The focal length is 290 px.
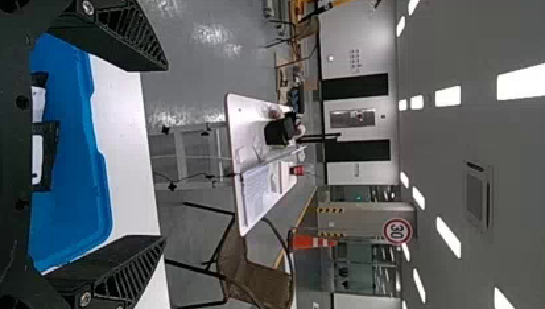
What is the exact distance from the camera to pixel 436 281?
5774 millimetres

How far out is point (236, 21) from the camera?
3.128 meters

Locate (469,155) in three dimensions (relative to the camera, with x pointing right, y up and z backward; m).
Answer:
(2.766, -0.009, -3.987)

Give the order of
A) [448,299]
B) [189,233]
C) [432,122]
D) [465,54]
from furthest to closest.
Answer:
1. [432,122]
2. [448,299]
3. [465,54]
4. [189,233]

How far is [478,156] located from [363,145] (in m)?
5.402

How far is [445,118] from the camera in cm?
488.7

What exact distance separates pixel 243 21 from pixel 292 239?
11.381 ft

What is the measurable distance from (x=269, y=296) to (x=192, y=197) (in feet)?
2.904

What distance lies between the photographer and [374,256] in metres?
9.424

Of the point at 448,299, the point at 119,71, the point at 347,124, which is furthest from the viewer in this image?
the point at 347,124

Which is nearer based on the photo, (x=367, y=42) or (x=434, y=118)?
(x=434, y=118)

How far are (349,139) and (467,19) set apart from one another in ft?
17.995

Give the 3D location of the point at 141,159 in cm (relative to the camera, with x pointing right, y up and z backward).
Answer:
(-26.3, -0.9, -57.4)

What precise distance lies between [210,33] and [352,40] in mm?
6478

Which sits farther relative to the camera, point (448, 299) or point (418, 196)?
point (418, 196)

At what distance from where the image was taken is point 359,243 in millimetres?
9587

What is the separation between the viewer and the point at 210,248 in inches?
92.87

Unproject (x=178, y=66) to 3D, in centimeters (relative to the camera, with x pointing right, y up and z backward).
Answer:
(-67.7, 63.6, -205.8)

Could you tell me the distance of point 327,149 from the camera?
372.97 inches

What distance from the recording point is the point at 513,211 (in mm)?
2940

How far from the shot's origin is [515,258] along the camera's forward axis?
9.703 ft

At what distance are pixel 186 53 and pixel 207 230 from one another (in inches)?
55.31

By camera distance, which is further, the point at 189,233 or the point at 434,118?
the point at 434,118
